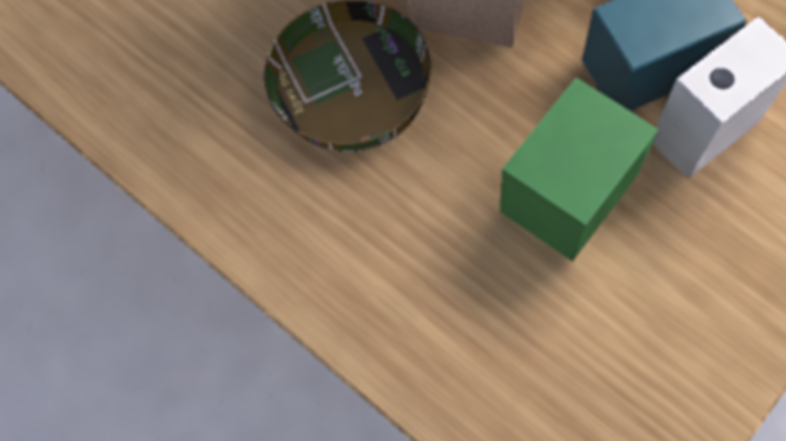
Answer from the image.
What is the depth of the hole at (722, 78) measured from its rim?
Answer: Around 1.2 centimetres.
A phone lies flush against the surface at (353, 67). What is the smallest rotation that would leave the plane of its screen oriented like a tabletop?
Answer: Around 0°.
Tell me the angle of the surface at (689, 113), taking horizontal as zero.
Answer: Around 90°.
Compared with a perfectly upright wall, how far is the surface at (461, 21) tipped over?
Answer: Around 0°.
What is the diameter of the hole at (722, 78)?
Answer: Around 1.4 centimetres.
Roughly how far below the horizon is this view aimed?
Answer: Around 67°.
